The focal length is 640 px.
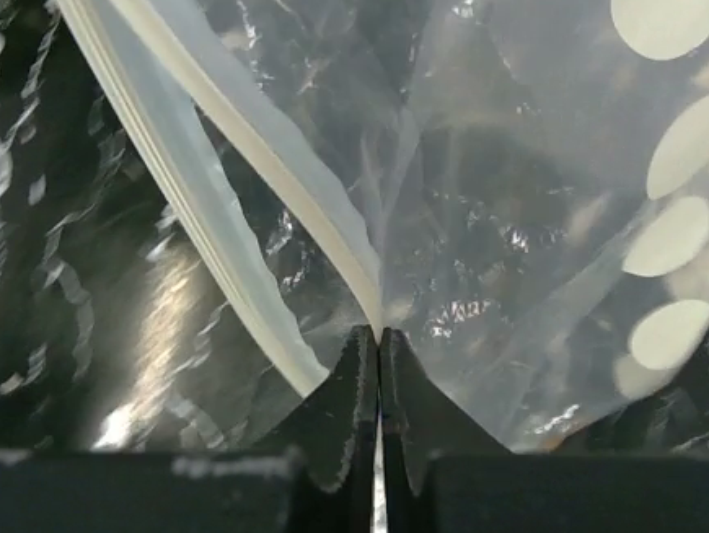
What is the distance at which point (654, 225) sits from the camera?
271 mm

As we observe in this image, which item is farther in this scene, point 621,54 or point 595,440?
point 595,440

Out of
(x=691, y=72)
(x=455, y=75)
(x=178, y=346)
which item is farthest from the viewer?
(x=178, y=346)

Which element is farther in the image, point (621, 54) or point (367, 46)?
point (367, 46)

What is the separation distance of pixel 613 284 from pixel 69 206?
10.24 inches

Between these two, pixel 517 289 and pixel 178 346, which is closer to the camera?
pixel 517 289

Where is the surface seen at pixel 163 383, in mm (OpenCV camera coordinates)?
(-92, 57, 313)

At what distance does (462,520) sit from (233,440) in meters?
0.295

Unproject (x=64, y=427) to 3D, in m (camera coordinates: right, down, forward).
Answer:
(-0.141, 0.078, 0.316)

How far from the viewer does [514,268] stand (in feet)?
0.950

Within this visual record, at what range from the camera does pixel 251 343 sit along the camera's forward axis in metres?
0.310

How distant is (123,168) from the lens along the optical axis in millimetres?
315

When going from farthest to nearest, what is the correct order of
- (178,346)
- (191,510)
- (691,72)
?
(178,346)
(691,72)
(191,510)

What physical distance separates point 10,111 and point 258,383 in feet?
0.594

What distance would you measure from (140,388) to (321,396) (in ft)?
0.775

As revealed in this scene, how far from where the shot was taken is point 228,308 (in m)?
0.312

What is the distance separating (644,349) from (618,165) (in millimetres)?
84

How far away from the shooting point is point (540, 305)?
0.946 feet

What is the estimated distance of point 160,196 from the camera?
0.314 metres

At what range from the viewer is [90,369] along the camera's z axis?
1.035 feet

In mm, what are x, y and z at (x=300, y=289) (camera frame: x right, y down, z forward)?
(-25, 11, 302)

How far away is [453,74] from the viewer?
290mm

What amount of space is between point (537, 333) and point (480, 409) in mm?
45
